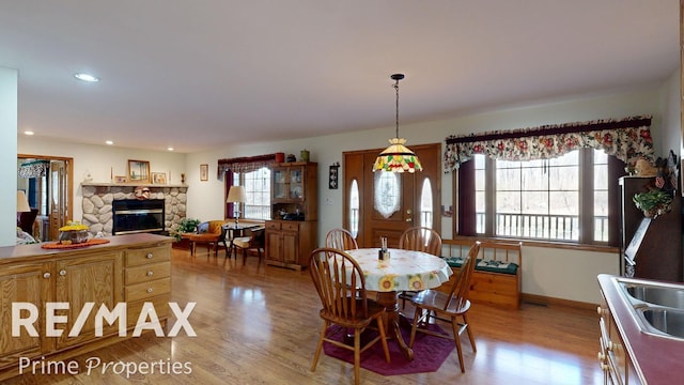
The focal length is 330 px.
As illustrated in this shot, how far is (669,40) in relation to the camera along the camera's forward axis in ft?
7.40

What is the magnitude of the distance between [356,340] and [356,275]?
46 cm

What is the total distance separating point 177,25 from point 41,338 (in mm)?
2480

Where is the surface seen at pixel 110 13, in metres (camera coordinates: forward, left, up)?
(1.92, 1.33, 1.03)

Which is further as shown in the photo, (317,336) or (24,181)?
(24,181)

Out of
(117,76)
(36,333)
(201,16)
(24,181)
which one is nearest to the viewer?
(201,16)

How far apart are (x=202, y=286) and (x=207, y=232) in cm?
289

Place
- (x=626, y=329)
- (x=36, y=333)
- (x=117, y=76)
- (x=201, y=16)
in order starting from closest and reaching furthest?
1. (x=626, y=329)
2. (x=201, y=16)
3. (x=36, y=333)
4. (x=117, y=76)

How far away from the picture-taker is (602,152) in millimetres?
3738

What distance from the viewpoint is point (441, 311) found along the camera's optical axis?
2.57 meters

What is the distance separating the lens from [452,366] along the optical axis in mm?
2568

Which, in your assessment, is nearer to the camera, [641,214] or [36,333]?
[36,333]

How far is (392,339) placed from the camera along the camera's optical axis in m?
2.99

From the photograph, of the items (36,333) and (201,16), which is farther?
(36,333)

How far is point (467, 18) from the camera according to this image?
1.98 m

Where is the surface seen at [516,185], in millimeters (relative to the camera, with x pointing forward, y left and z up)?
(4309, -2258, 90)

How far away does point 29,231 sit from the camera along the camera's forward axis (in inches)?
273

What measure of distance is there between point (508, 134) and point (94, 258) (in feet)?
14.8

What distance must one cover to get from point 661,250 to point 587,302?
1356 mm

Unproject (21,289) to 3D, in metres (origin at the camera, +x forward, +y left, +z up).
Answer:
(2.39, 2.29, -0.69)

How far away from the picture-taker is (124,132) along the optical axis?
18.3 ft

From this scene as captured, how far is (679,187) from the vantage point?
106 inches

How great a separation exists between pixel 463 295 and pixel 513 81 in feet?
6.53
